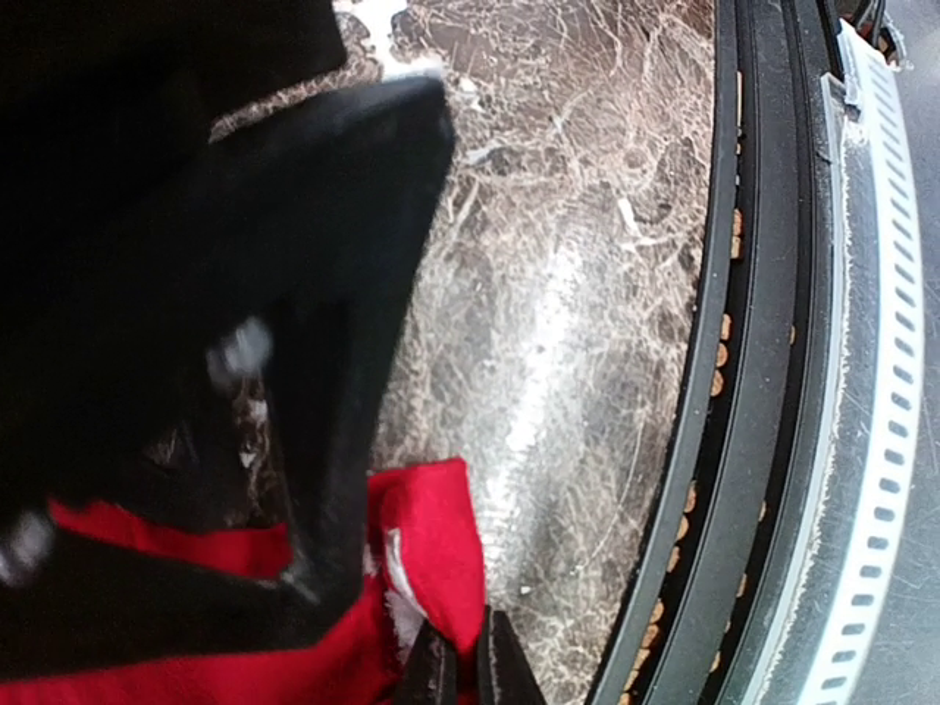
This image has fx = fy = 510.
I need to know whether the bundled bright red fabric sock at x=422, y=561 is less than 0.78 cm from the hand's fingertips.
No
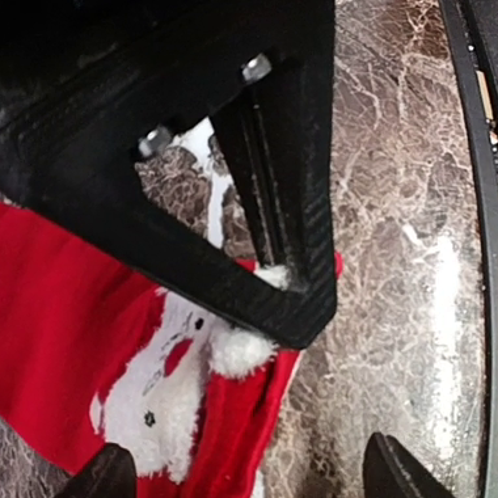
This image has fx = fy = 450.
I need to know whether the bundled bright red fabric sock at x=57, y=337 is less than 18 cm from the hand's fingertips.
Yes
